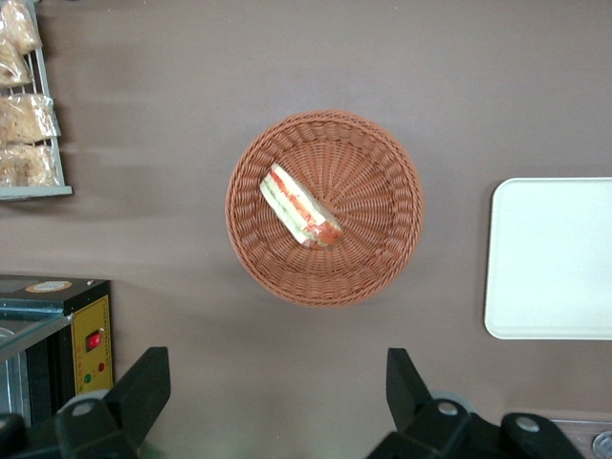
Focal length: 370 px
Question: Pixel (273, 320) and the basket seen at (382, 154): which is further from the camera?
Answer: Pixel (273, 320).

Question: Report the depth value at pixel (585, 289).
Answer: Approximately 0.605 m.

Question: In this picture, how far from the camera is pixel (114, 128)?
Answer: Approximately 0.602 m.

